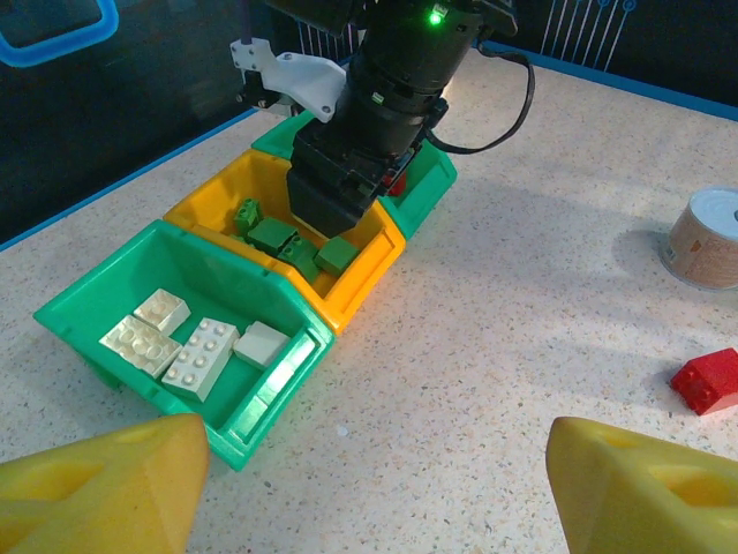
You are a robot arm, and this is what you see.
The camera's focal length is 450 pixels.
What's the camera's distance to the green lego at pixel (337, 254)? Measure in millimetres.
419

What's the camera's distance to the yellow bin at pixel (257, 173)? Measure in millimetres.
446

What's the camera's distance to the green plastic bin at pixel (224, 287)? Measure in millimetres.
373

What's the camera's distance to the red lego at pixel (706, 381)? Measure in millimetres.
319

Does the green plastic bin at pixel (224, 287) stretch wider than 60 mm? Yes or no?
yes

